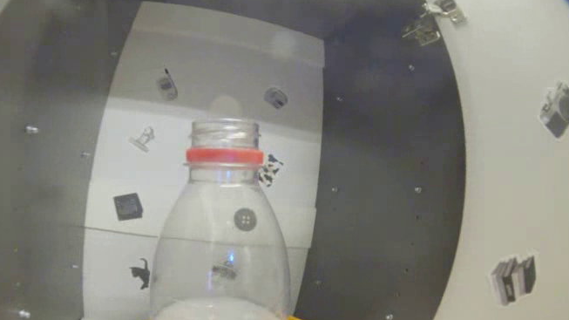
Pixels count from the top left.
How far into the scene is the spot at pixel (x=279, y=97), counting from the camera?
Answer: 48.9 cm
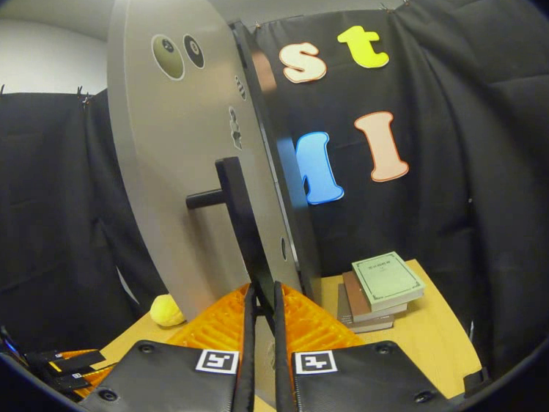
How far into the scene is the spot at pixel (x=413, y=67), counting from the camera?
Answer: 71.3 cm
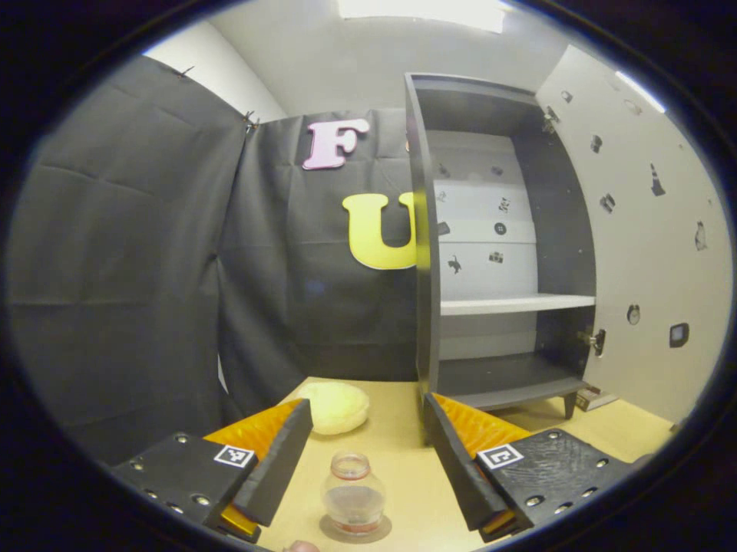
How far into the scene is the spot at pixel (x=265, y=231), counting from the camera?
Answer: 83.0 cm
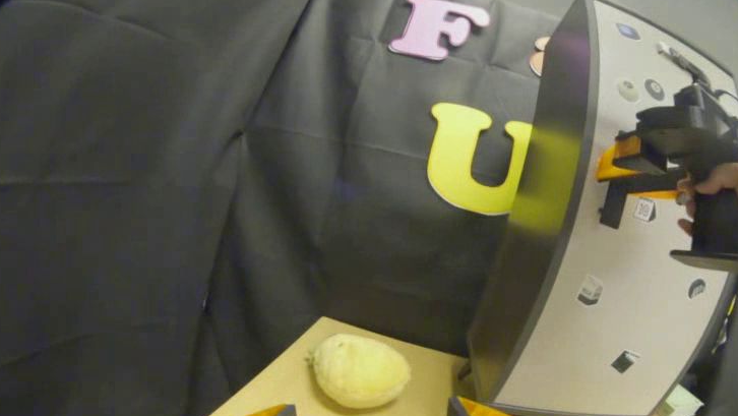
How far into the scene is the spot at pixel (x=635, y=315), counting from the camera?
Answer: 34.9 cm
